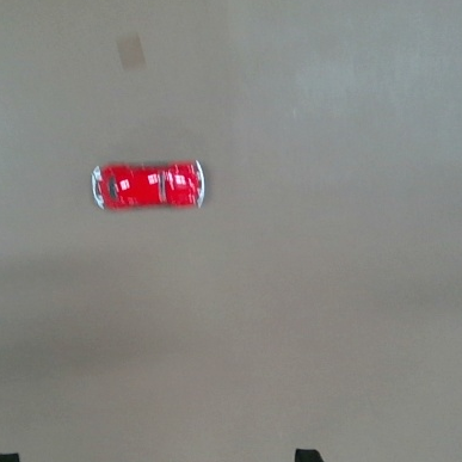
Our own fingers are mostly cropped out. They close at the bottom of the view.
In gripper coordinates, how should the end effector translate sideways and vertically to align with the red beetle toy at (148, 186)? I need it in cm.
3.4 cm to the left / 13.8 cm up
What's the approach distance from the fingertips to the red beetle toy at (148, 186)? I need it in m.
0.338 m
